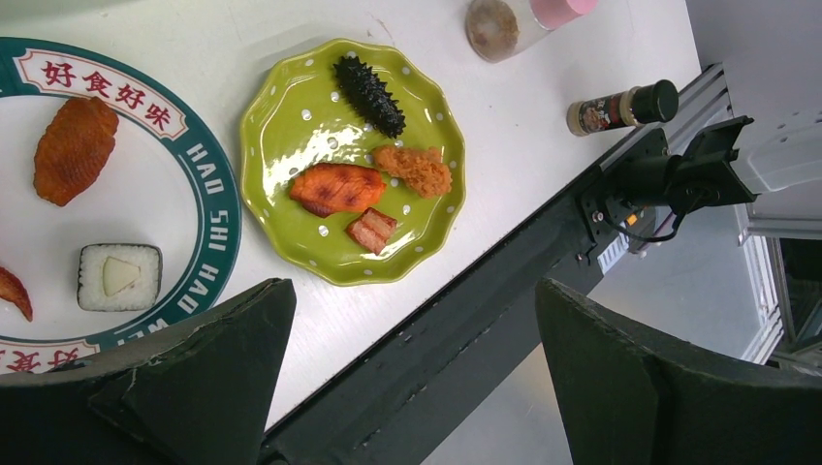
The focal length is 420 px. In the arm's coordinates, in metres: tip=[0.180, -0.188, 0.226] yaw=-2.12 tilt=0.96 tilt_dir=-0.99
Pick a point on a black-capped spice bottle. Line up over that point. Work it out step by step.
Black-capped spice bottle: pixel (643, 106)
Where the gripper would land: (280, 252)
Error right in the image ≈ 0.331 m
Error up in the image ≈ 0.137 m
Image right, in the arm's axes = (cos(yaw), sin(yaw)) = (cos(-2.12), sin(-2.12)) = (-0.522, -0.853)
Image up, in the arm's axes = (-sin(yaw), cos(yaw)) = (0.853, -0.522)
Move = error right * image right + error up * image up = 0.331 * (-0.522, -0.853) + 0.137 * (0.853, -0.522) = (-0.056, -0.354) m
Goal = tip + move = (0.180, -0.188) + (-0.056, -0.354) = (0.124, -0.542) m
Length of the move = sqrt((-0.056)^2 + (-0.354)^2) = 0.358 m
Lined up already (within 0.02 m)? 0.358 >= 0.02, so no
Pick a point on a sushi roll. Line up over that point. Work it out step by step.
Sushi roll: pixel (121, 266)
Where the gripper would land: (280, 252)
Error right in the image ≈ -0.097 m
Error up in the image ≈ -0.005 m
Image right, in the arm's axes = (cos(yaw), sin(yaw)) = (cos(-2.12), sin(-2.12)) = (-0.522, -0.853)
Image up, in the arm's axes = (-sin(yaw), cos(yaw)) = (0.853, -0.522)
Move = error right * image right + error up * image up = -0.097 * (-0.522, -0.853) + (-0.005) * (0.853, -0.522) = (0.046, 0.085) m
Goal = tip + move = (0.180, -0.188) + (0.046, 0.085) = (0.226, -0.103) m
Length of the move = sqrt(0.046^2 + 0.085^2) = 0.097 m
Lined up already (within 0.02 m)? 0.097 >= 0.02, so no
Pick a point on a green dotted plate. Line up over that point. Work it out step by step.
Green dotted plate: pixel (303, 130)
Where the gripper would land: (280, 252)
Error right in the image ≈ 0.022 m
Error up in the image ≈ 0.093 m
Image right, in the arm's axes = (cos(yaw), sin(yaw)) = (cos(-2.12), sin(-2.12)) = (-0.522, -0.853)
Image up, in the arm's axes = (-sin(yaw), cos(yaw)) = (0.853, -0.522)
Move = error right * image right + error up * image up = 0.022 * (-0.522, -0.853) + 0.093 * (0.853, -0.522) = (0.068, -0.067) m
Goal = tip + move = (0.180, -0.188) + (0.068, -0.067) = (0.248, -0.255) m
Length of the move = sqrt(0.068^2 + (-0.067)^2) = 0.095 m
Lined up already (within 0.02 m)? 0.095 >= 0.02, so no
